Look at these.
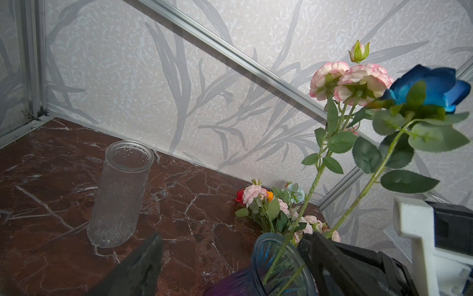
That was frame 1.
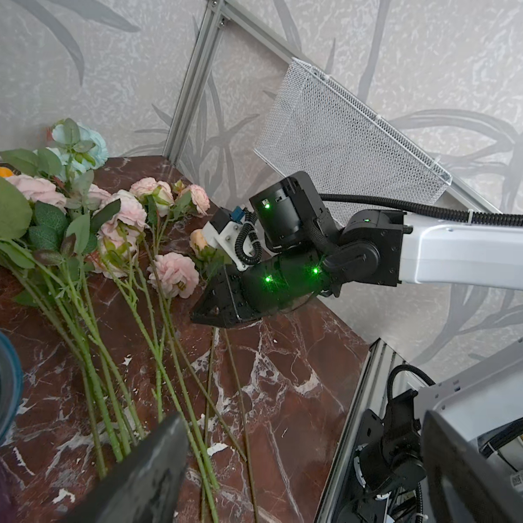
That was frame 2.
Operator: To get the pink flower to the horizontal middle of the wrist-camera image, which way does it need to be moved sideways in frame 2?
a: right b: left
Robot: a
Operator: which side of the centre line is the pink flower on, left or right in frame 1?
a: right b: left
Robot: a
